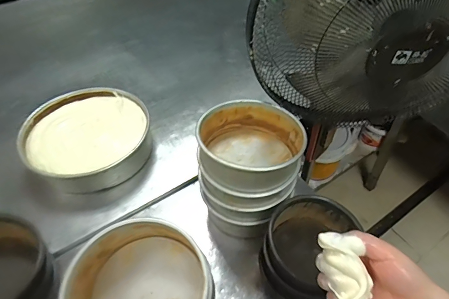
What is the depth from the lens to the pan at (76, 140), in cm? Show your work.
Edges: (16, 140), (153, 140)
True size across the view ≈ 30.8 cm
Size in pixels = 153 − 16 = 137 px
Focal length ≈ 360 px
Distance = focal length × true size ÷ size in pixels = 360 × 30.8 ÷ 137 = 80.9 cm
